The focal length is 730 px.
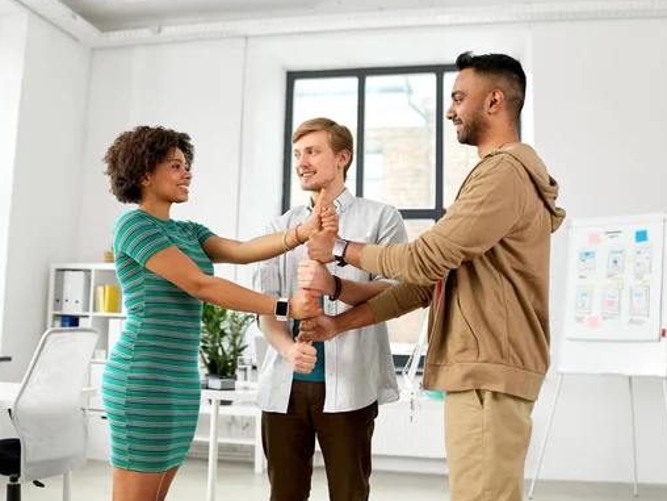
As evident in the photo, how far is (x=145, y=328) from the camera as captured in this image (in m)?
1.86

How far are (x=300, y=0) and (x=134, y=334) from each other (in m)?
4.83

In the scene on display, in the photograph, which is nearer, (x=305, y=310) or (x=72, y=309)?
(x=305, y=310)

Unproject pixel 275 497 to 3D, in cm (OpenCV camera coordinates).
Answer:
(-17, 74, 217)

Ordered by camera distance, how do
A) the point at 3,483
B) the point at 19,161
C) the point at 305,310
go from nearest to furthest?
the point at 305,310
the point at 3,483
the point at 19,161

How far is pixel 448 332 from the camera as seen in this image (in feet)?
5.98

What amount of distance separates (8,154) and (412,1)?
3.45 meters

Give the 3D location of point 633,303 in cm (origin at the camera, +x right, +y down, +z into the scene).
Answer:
(195, 34, 479)

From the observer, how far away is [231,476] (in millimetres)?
5205

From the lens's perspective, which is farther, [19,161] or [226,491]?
[19,161]

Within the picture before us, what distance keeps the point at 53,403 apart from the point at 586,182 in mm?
4203

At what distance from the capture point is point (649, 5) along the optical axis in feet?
18.1

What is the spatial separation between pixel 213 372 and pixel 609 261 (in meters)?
2.78

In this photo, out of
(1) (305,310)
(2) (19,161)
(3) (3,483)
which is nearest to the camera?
(1) (305,310)

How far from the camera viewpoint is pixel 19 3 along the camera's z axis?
18.5 ft

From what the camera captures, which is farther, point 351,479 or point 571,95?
point 571,95

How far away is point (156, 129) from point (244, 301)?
0.55 meters

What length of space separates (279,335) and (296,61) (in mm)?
4855

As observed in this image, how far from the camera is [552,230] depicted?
191 cm

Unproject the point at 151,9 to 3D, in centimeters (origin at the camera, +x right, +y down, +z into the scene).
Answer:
(-159, -210, 632)

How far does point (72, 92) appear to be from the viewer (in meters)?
6.34

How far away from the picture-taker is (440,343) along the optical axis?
183 centimetres

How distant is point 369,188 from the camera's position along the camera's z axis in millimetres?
6689
